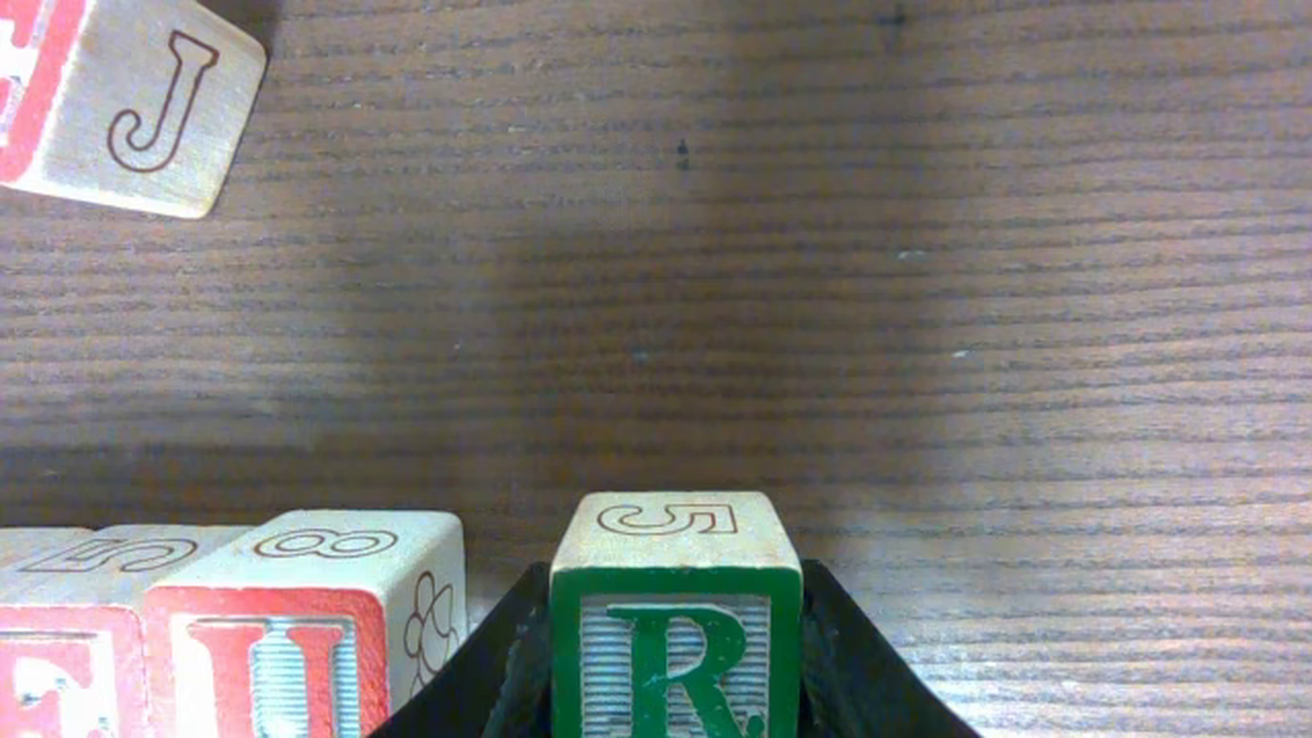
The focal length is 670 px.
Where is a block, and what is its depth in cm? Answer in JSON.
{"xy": [677, 570], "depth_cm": 7.5}
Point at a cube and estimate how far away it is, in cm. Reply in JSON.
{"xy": [130, 72], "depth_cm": 8.1}
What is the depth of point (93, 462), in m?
0.110
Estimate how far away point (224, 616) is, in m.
0.081
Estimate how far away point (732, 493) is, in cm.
10.6
